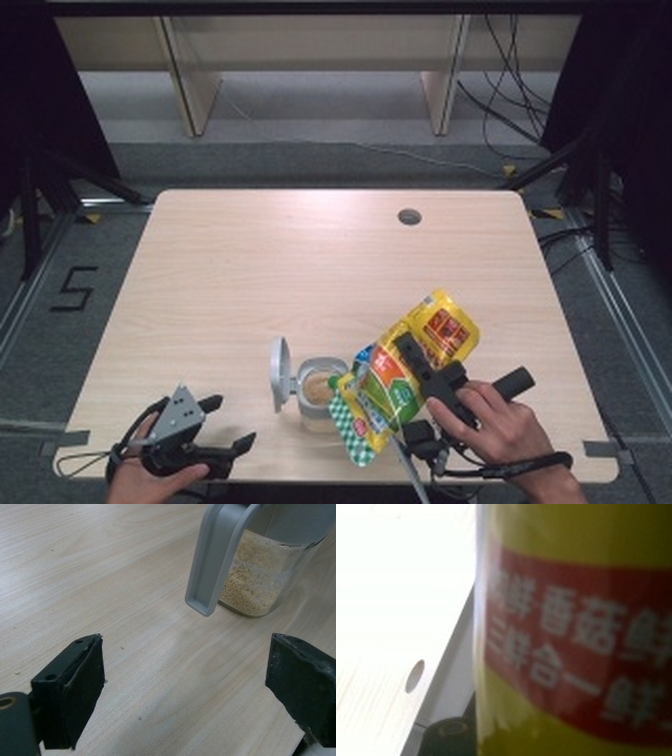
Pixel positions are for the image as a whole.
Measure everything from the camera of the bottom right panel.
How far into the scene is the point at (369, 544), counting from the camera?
Roughly 31.6 centimetres.

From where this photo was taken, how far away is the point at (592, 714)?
I'd say 5.3 centimetres.

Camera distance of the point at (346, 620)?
32.7 centimetres or so.

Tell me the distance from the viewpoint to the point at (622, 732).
The depth is 5.2 centimetres.

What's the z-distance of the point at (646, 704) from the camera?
Roughly 5.1 centimetres from the viewpoint.

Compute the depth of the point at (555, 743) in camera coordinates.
I'd say 5.7 centimetres.

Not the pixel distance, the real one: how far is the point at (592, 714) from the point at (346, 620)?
About 31.1 centimetres.

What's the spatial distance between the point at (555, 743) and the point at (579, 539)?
My estimate is 3.3 centimetres.

